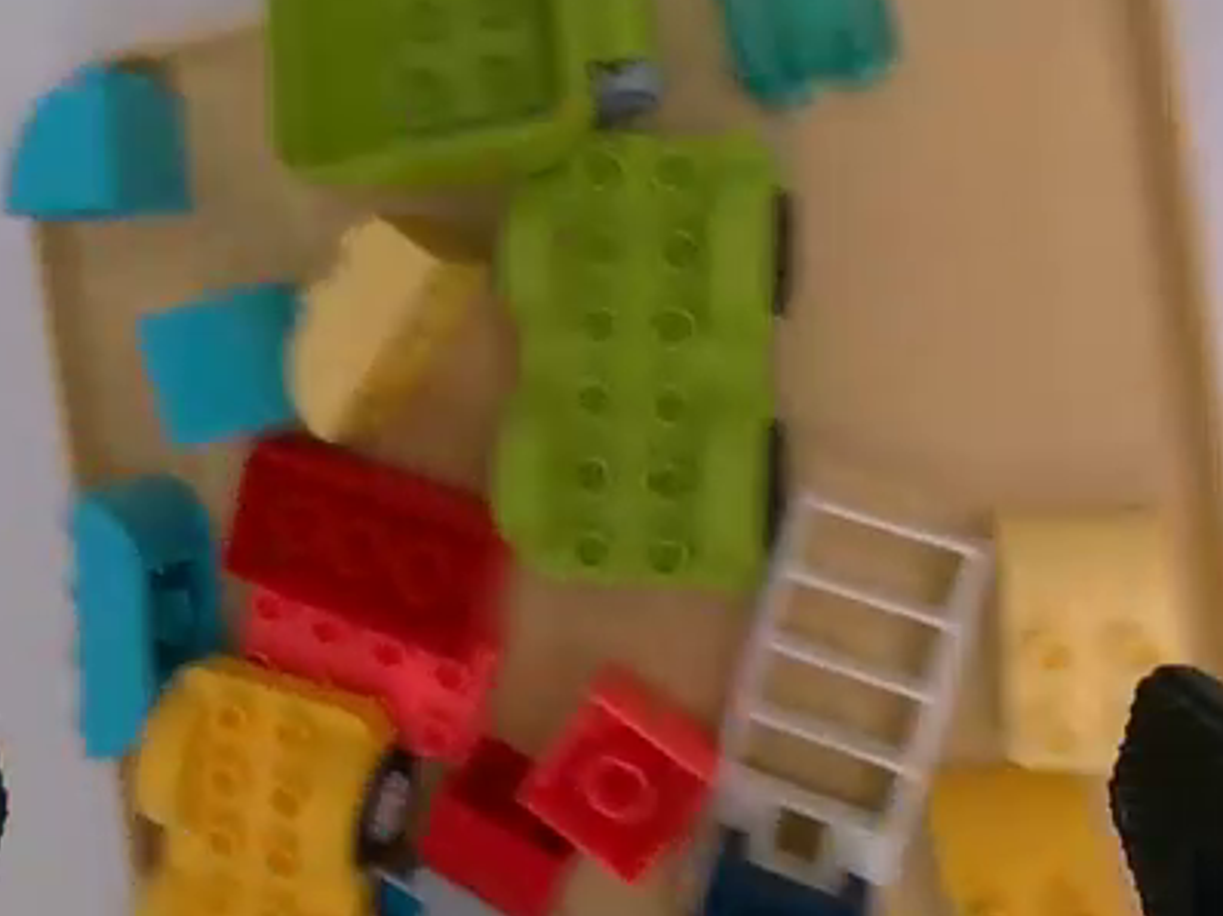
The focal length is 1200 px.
<question>Kindly provide the distance between the lime box-shaped block at pixel (x=422, y=4) and the red block at pixel (x=361, y=548).</question>
<answer>12.2 cm</answer>
<question>How much does the plain block at pixel (x=1089, y=634) measure along its longest side?</question>
<answer>5.0 cm</answer>
<question>Can I get the width of the plain block at pixel (x=1089, y=634)?</question>
<answer>3.6 cm</answer>
